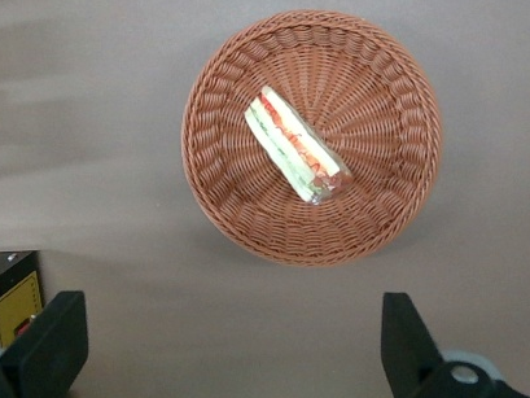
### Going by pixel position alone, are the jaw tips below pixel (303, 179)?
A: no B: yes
B

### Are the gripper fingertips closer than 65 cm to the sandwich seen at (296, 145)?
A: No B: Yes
B

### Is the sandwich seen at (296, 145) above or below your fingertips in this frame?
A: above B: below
A

